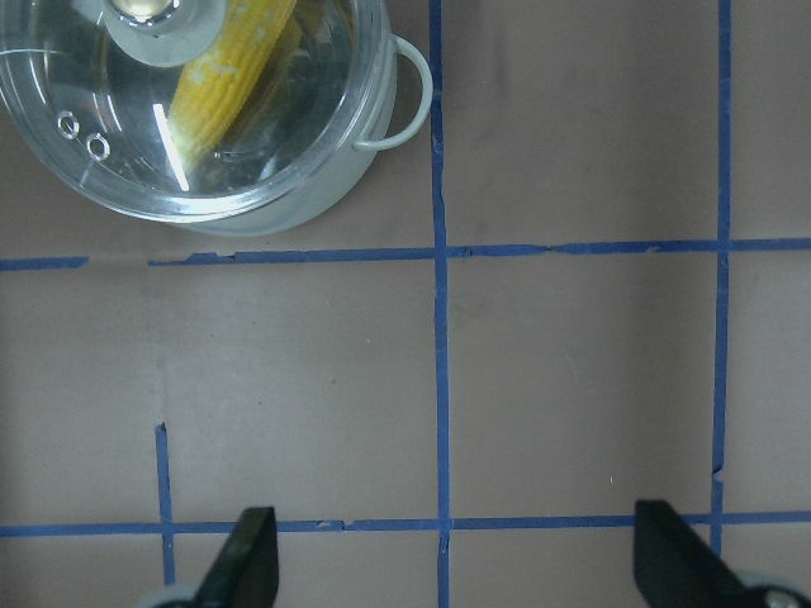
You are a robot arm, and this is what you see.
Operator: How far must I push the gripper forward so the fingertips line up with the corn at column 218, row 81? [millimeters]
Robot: Around 269 mm to go.
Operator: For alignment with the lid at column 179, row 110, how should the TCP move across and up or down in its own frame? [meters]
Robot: Shift 0.173 m left and 0.164 m up.
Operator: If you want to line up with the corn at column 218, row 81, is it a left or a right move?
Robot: Left, I think.
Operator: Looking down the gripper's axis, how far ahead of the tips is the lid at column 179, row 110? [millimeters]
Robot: Around 271 mm to go.
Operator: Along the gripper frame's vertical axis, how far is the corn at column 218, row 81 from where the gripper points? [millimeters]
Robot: Go 183 mm up.
